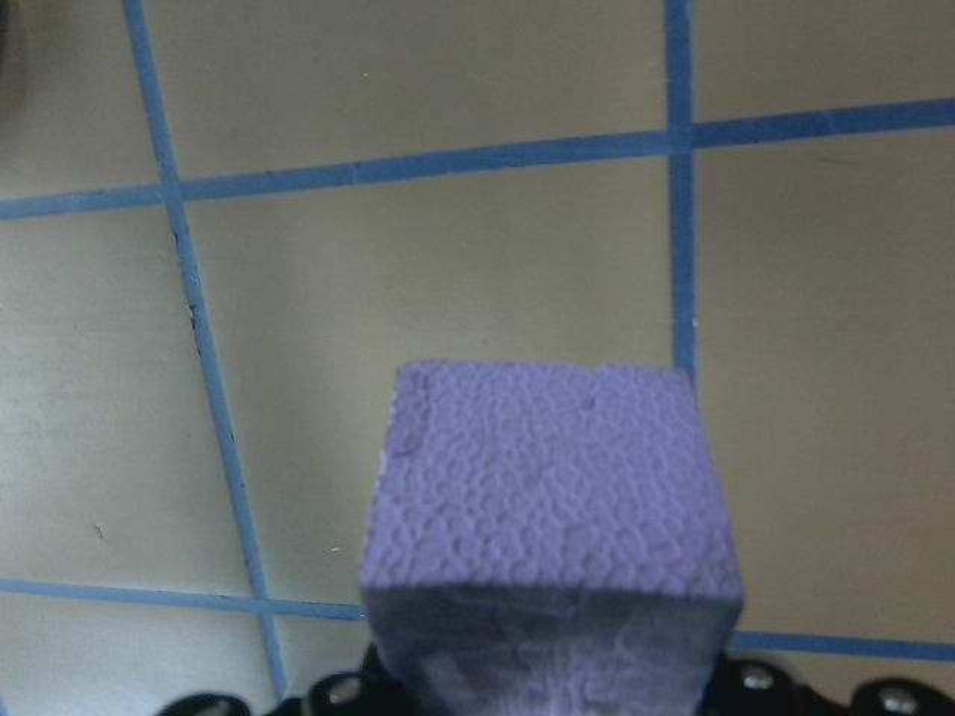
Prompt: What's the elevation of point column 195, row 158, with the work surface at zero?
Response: It's 0 mm up.

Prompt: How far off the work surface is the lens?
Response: It's 302 mm up.

